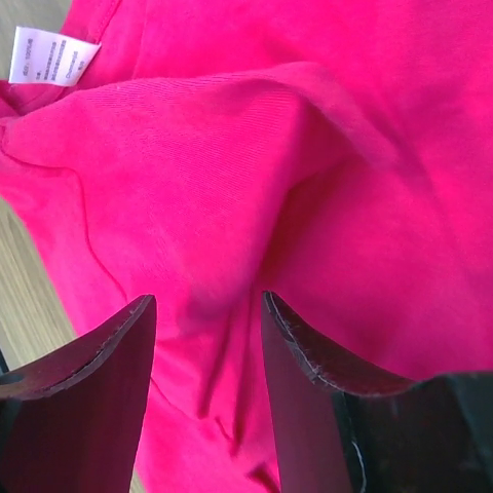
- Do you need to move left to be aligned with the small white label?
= Yes.
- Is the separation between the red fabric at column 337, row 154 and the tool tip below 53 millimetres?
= No.
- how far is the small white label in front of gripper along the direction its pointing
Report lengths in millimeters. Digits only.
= 105
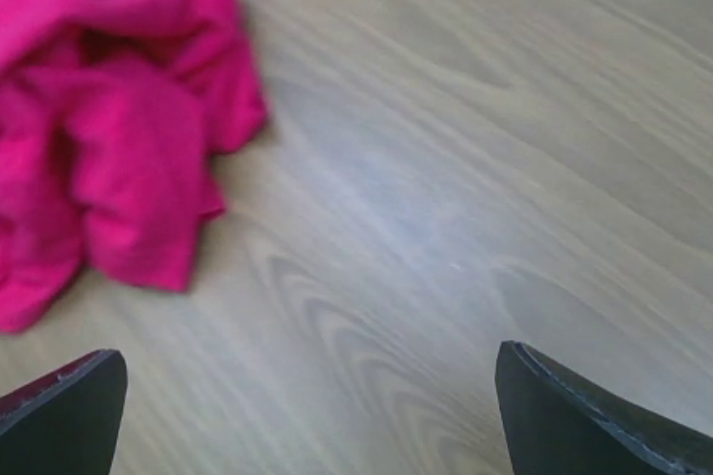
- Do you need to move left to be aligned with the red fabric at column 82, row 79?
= Yes.
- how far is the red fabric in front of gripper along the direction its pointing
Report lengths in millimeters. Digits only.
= 166
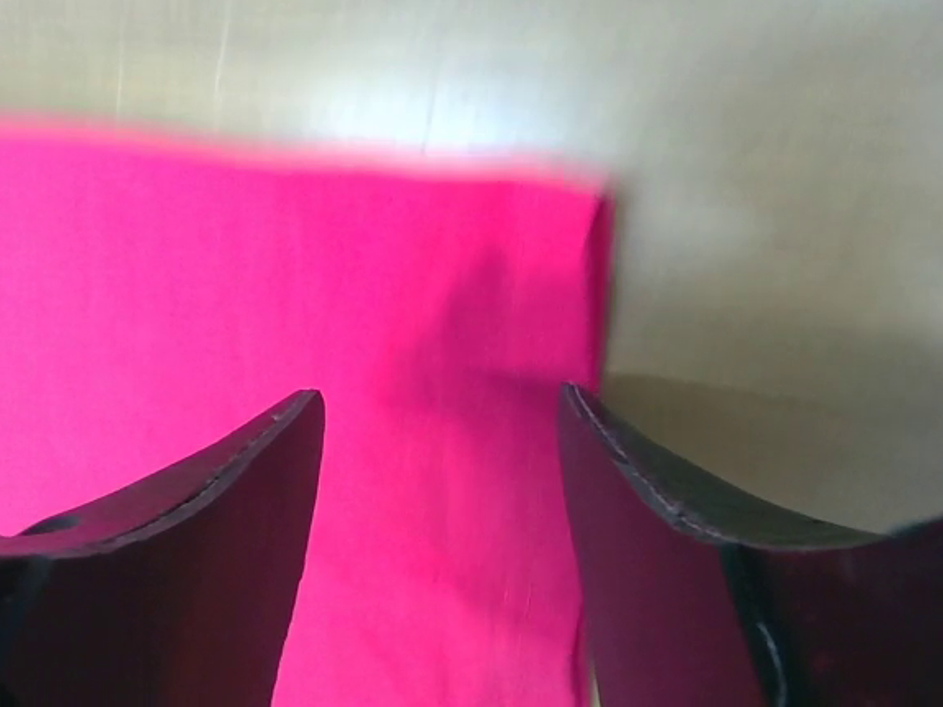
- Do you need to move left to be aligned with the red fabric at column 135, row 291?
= Yes.
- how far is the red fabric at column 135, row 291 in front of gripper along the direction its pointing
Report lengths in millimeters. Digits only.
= 72
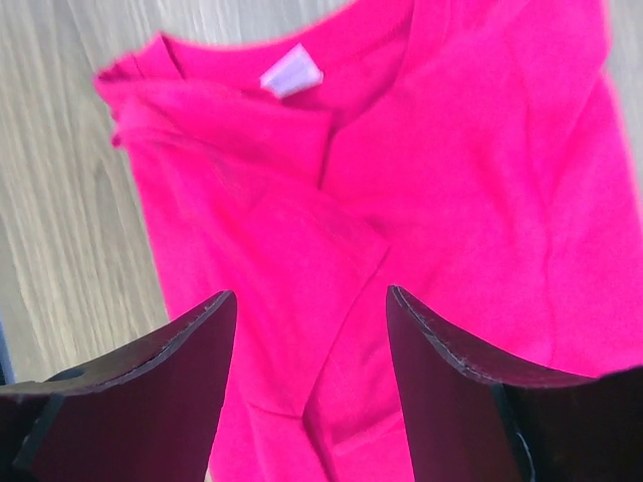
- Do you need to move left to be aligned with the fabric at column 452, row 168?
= No.
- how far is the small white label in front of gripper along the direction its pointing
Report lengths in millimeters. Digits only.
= 115
